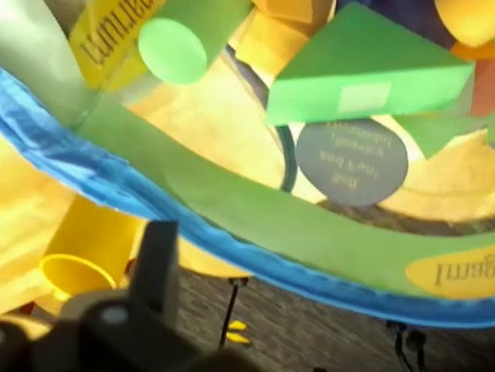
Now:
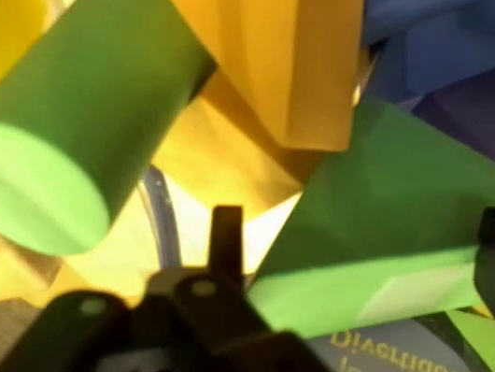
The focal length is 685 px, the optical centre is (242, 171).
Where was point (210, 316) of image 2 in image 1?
on the gripper
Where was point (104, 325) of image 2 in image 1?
on the gripper
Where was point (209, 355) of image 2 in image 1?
on the gripper
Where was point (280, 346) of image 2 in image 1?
on the gripper
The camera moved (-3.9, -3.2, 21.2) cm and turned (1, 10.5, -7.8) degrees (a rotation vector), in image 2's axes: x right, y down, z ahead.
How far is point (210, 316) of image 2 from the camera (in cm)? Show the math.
Same point in image 1: it moves with the camera, so can't triangulate
Depth by eye ≈ 11.3 cm
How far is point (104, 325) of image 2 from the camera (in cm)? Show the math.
Same point in image 1: it moves with the camera, so can't triangulate
Depth by eye ≈ 10.8 cm
